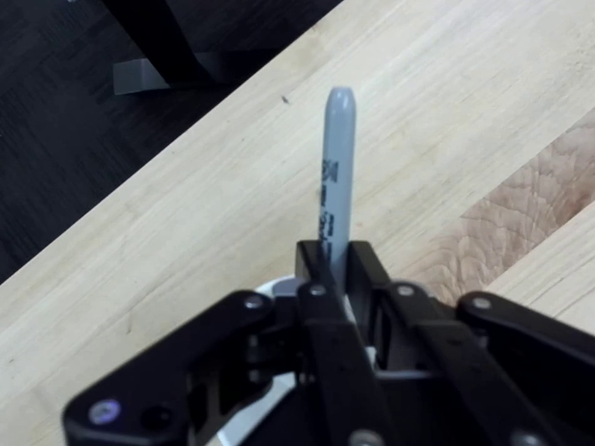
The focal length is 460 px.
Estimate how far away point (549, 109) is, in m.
0.282
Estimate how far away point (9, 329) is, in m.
0.303
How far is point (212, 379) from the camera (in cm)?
10.3
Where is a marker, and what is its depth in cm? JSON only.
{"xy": [341, 105], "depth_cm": 16.2}
